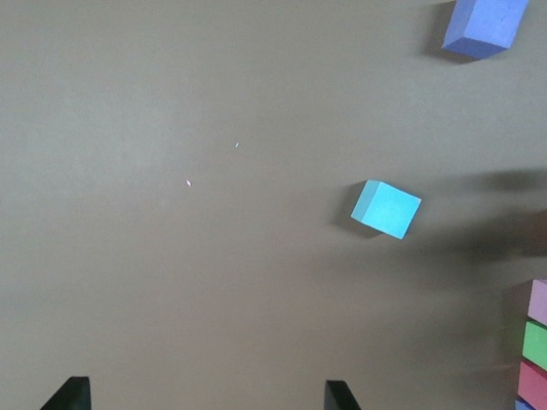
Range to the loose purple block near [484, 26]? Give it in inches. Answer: 18.7 in.
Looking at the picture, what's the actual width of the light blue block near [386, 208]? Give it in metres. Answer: I'd say 0.080 m.
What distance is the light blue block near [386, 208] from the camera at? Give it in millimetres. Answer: The light blue block near [386, 208] sits about 526 mm away.
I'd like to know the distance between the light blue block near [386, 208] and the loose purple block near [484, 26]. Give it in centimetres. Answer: ~24.3 cm
